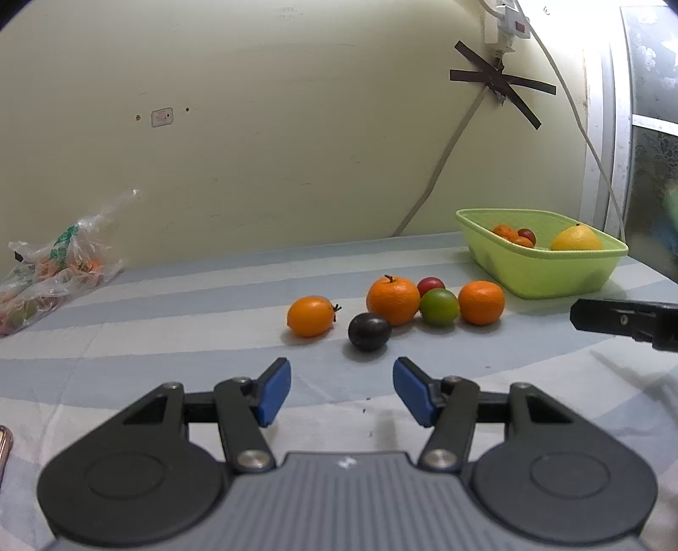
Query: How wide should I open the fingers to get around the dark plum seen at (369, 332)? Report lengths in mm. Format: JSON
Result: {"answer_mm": 29}
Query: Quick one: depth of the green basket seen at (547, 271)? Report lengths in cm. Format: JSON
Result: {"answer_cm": 24.2}
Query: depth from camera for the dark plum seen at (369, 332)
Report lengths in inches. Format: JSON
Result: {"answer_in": 8.3}
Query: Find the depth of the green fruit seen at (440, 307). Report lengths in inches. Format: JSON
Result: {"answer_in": 9.1}
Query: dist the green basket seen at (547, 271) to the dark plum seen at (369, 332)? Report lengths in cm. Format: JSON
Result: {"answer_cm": 17.3}
